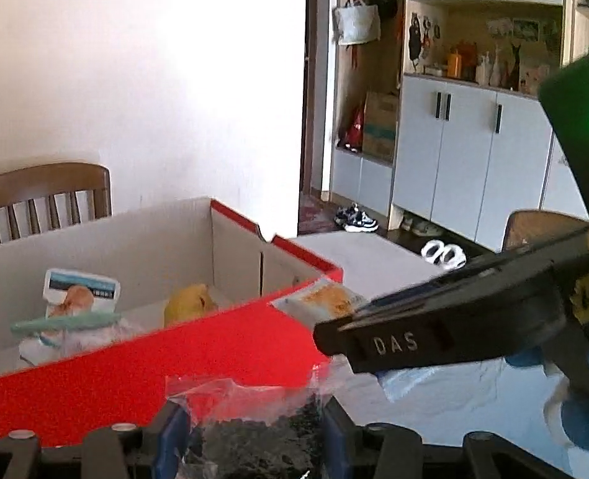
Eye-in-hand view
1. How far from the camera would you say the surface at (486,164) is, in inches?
The camera is 86.8 inches from the surface at (486,164).
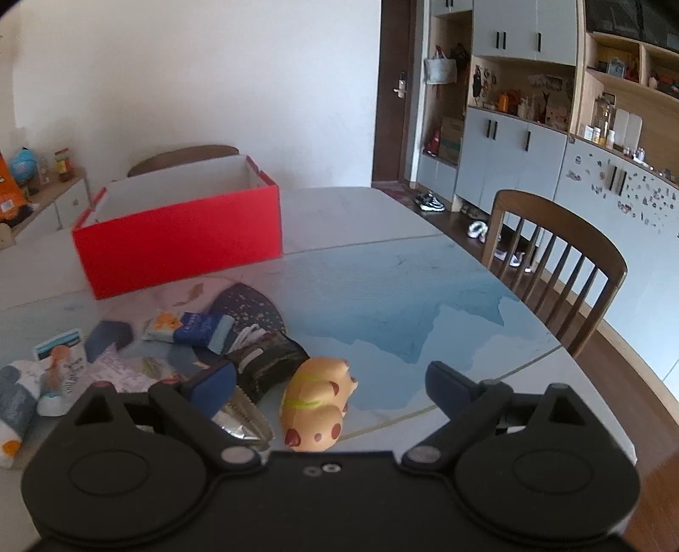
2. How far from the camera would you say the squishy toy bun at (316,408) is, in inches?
The camera is 8.1 inches from the squishy toy bun at (316,408).
